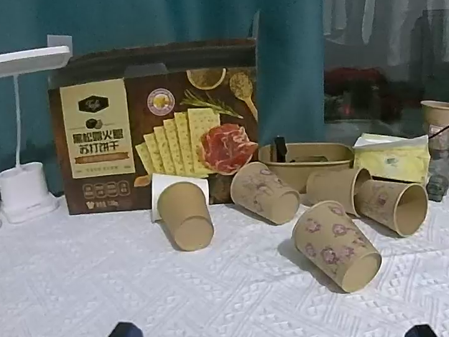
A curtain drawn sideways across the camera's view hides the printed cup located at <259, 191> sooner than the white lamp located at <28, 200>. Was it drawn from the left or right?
Right.
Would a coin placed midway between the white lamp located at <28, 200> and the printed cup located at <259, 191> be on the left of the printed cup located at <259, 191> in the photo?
Yes.
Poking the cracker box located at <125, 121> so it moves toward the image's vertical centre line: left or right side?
Left.
